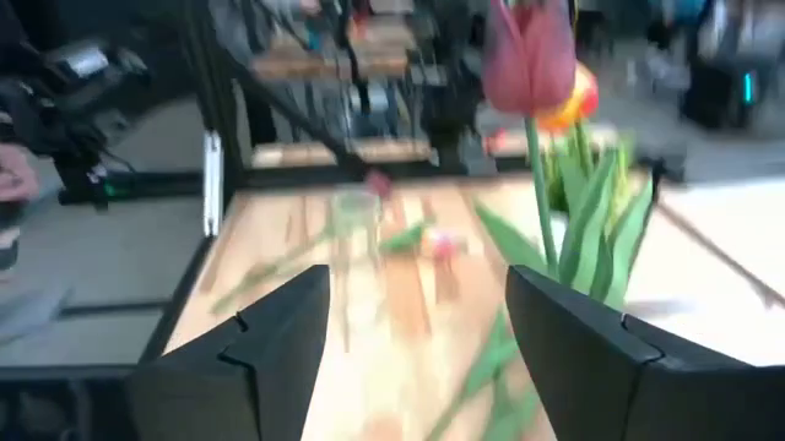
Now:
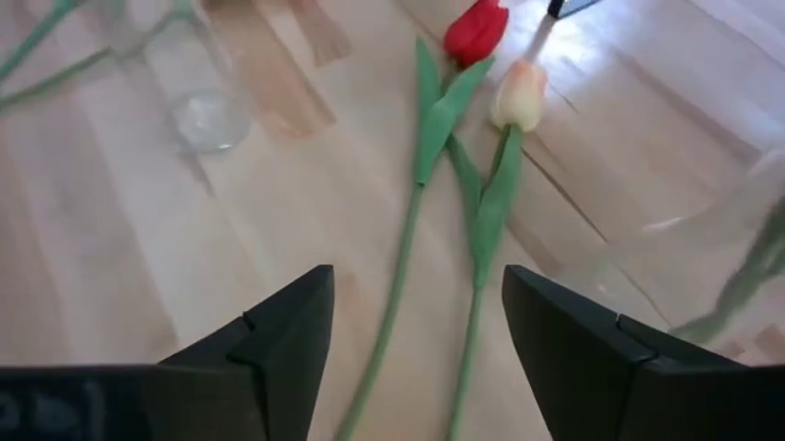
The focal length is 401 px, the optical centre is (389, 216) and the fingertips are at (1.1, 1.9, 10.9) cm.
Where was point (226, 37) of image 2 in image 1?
[390, 272]
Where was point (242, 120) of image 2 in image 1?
[380, 319]
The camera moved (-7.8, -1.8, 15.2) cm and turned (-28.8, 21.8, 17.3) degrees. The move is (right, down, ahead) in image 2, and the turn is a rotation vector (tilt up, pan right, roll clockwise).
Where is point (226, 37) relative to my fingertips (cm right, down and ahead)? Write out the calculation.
Same point in image 1: (390, 272)
Lens distortion: small
With the camera's turn undone = (390, 272) rotated by (28.8, -21.8, -17.3) degrees = (210, 83)
Shift in y = 83 − 37 = 46 px
Pixels from centre = 83 − 216 = -133 px
Depth = (focal length × move down − pixels from centre × move ahead) ÷ shift = (401 × (-1.8) − (-133) × 15.2) ÷ 46 = (-721.8 − (-2021.6)) ÷ 46 = 1299.8 ÷ 46 = 28.3 cm
Right of the camera ≈ -11.7 cm
Down from the camera ≈ -12.8 cm
Offset = (right, down, depth) − fingertips = (-11.7, -12.8, 28.3) − (1.1, 1.9, 10.9) = (-12.8, -14.7, 17.4) cm
Between the fingers? no
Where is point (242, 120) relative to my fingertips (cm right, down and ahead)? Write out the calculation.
Same point in image 1: (380, 319)
Lens distortion: small
With the camera's turn undone = (380, 319) rotated by (28.8, -21.8, -17.3) degrees = (220, 137)
Shift in x = 220 − 242 = -22 px
Pixels from centre = 220 − 389 = -169 px
Depth = (focal length × move right − pixels from centre × move ahead) ÷ shift = (401 × (-7.8) − (-169) × 15.2) ÷ (-22) = (-3127.8 − (-2568.8)) ÷ (-22) = -559 ÷ (-22) = 25.4 cm
Right of the camera = (x − centre x) × depth ÷ focal length = (242 − 389) × 25.4 ÷ 401 = -9.3 cm
Down from the camera = (y − centre y) × depth ÷ focal length = (120 − 216) × 25.4 ÷ 401 = -6.1 cm
Offset = (right, down, depth) − fingertips = (-9.3, -6.1, 25.4) − (1.1, 1.9, 10.9) = (-10.4, -8.0, 14.5) cm
Between the fingers? no
